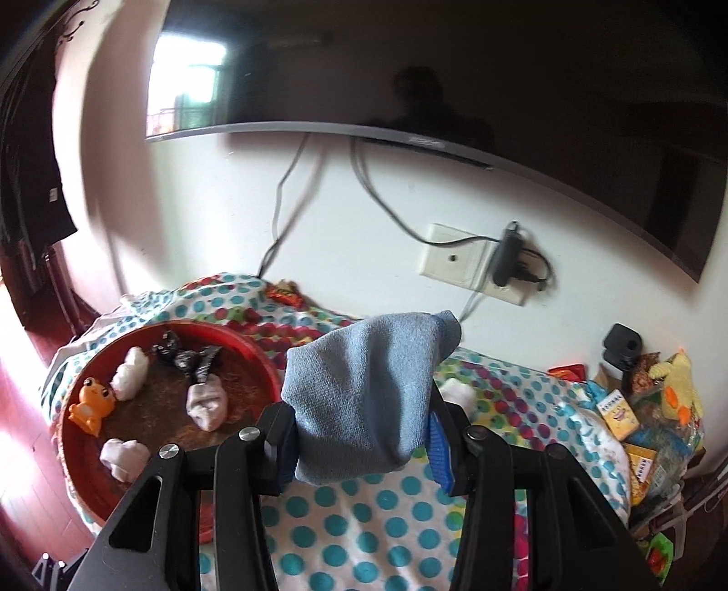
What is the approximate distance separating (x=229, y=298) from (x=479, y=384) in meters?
0.445

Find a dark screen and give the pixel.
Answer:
(455, 68)

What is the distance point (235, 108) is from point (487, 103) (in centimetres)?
29.9

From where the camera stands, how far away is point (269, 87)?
0.795 ft

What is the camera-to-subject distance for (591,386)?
16.11 inches

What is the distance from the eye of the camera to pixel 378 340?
4.23 inches

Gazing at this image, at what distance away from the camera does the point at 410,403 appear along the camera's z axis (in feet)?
0.317

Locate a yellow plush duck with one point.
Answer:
(680, 387)

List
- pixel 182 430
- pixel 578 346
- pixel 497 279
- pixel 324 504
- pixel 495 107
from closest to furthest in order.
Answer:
1. pixel 495 107
2. pixel 324 504
3. pixel 182 430
4. pixel 497 279
5. pixel 578 346

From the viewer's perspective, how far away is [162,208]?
513mm

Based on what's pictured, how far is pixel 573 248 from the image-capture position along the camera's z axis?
33.0 cm

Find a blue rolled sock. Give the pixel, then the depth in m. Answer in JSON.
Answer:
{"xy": [368, 395], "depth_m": 0.096}

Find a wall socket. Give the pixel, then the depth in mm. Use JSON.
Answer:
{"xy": [455, 261], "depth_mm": 397}

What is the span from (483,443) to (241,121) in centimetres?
39.5

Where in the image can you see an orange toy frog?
[91,402]

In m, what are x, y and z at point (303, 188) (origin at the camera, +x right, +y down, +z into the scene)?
(-0.094, -0.191, 0.410)

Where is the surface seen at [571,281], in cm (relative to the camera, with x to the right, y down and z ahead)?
(33.2, -4.4, 35.5)

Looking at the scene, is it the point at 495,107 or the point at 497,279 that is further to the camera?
the point at 497,279

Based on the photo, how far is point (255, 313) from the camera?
46.3cm

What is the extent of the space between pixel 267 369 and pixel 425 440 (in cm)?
27.8

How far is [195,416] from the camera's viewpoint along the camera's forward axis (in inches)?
10.49

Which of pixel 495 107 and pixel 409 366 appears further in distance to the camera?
pixel 495 107

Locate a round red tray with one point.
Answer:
(77, 459)
